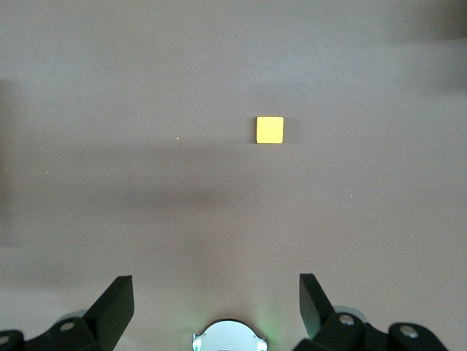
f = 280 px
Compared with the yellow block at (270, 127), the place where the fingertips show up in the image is lower.
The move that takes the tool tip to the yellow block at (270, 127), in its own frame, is 8.2 cm to the right, 10.9 cm up and 39.5 cm forward.
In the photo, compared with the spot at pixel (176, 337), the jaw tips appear higher.
